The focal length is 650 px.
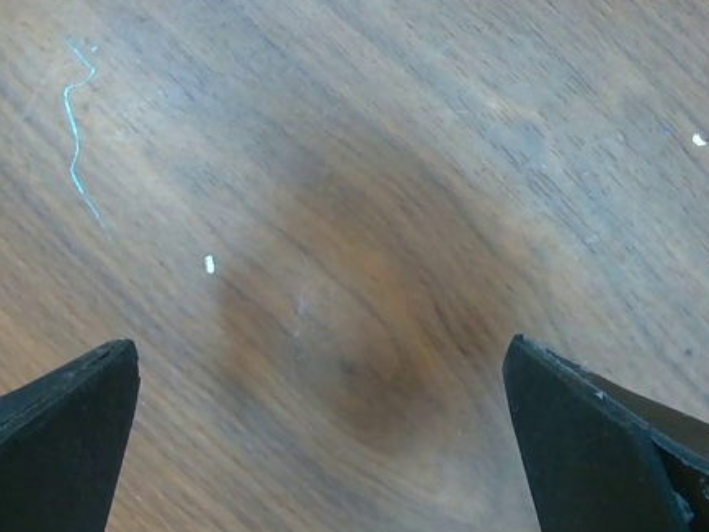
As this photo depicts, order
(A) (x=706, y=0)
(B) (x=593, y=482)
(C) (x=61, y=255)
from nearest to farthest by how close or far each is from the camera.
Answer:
1. (B) (x=593, y=482)
2. (A) (x=706, y=0)
3. (C) (x=61, y=255)

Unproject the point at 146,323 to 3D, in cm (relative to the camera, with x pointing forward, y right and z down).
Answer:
(19.8, -6.5, 1.8)

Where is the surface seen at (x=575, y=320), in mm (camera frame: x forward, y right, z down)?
(184, 63, 16)

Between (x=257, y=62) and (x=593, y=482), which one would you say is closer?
(x=593, y=482)

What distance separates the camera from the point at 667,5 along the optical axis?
6.70 inches

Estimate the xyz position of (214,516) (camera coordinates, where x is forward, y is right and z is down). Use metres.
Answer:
(0.205, -0.045, 0.082)

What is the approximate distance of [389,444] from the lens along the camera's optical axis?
0.196 meters

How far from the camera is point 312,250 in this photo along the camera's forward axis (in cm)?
18.9

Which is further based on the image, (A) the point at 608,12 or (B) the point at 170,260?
(B) the point at 170,260

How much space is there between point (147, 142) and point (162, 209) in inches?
0.80

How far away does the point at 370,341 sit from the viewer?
19.1 cm

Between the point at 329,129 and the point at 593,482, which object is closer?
the point at 593,482

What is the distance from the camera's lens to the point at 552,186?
0.180 m

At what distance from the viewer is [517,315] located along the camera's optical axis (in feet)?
0.610

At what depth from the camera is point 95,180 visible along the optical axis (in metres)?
0.193

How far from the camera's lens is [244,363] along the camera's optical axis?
0.645 ft

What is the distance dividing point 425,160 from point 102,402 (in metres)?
0.107

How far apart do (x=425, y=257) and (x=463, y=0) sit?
0.070 meters

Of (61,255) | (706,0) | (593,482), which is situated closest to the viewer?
(593,482)

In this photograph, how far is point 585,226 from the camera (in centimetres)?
18.0

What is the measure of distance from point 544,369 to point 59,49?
163mm

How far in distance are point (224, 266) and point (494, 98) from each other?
9.1 centimetres

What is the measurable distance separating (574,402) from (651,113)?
100 millimetres
